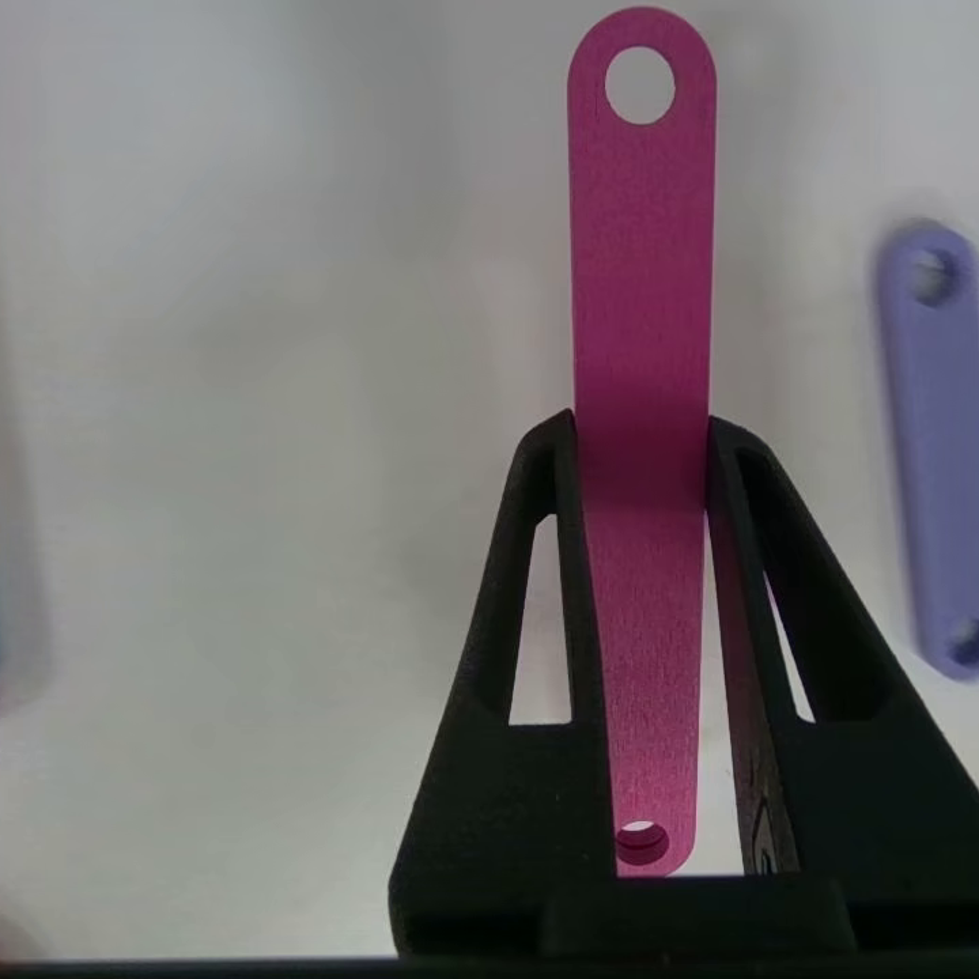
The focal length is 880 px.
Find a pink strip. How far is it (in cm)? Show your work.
Location: (639, 165)
Endpoints: (579, 441), (706, 441)
Size in pixels = 706 - 579 = 127 px
Real size: about 1.7 cm
Depth = focal length * real size / size in pixels = 880 * 1.7 / 127 = 11.8 cm
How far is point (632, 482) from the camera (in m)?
0.121
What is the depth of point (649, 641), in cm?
12.8
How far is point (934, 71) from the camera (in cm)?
15.4
